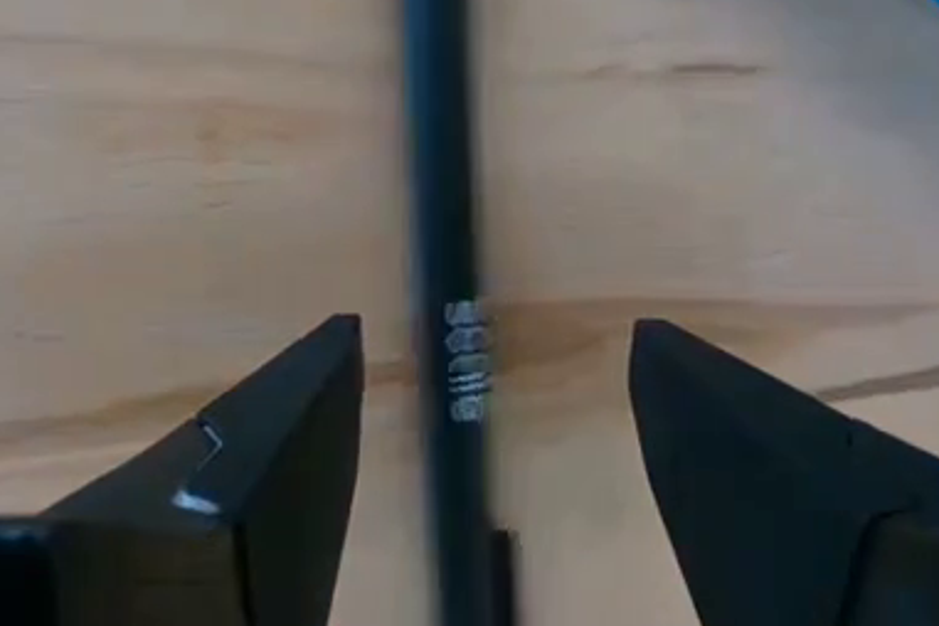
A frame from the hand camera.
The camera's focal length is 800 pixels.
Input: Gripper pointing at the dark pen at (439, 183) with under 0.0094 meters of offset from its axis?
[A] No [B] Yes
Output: A
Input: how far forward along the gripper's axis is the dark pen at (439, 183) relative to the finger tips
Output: 1.8 centimeters
